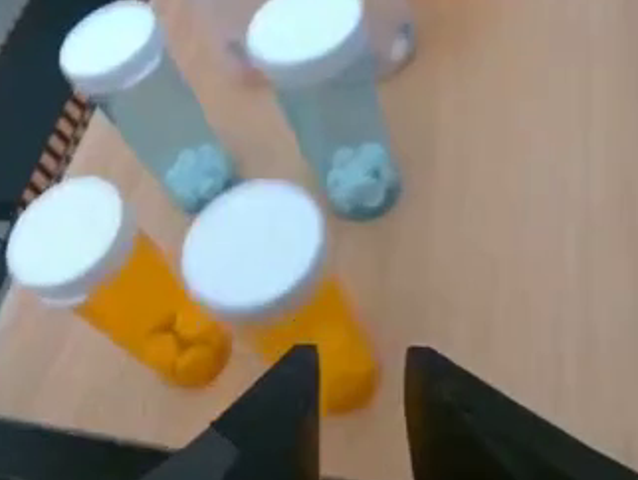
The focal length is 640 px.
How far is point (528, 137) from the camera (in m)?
0.176
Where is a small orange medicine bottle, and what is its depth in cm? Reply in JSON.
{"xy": [86, 258], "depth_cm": 12.1}
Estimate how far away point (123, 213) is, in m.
0.125
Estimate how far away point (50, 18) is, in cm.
217.5
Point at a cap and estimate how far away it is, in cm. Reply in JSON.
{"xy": [111, 46], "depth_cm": 15.5}
